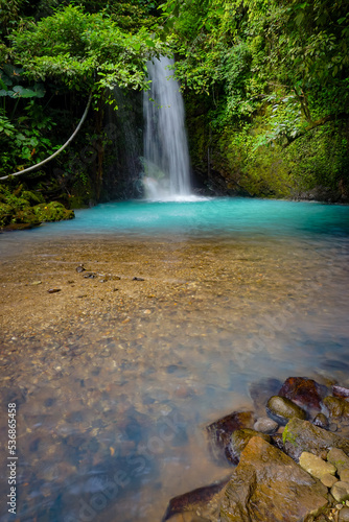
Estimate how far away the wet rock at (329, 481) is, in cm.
111.6
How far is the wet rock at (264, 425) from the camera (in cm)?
143.0
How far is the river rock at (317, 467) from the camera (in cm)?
118.0
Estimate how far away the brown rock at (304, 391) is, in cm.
163.0
